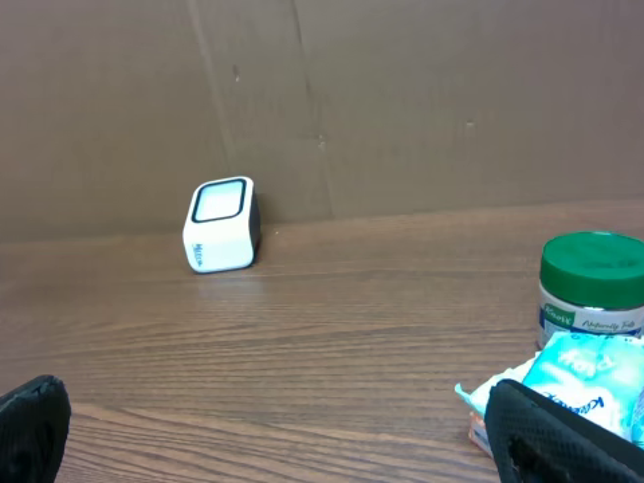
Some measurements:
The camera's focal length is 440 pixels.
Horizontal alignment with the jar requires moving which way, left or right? right
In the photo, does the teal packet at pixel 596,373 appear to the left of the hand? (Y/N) N
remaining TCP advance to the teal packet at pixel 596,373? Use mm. 96
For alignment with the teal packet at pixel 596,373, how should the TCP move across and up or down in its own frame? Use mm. 156 to the right, then 78 down
